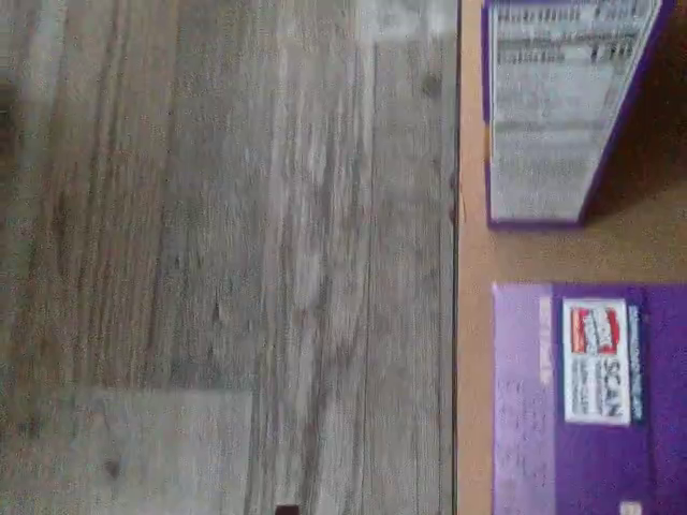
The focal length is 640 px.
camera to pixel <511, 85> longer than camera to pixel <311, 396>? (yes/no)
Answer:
No
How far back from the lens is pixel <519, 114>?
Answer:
Roughly 217 mm
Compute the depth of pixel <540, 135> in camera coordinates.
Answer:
Roughly 232 mm
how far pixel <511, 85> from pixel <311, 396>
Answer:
Roughly 273 mm
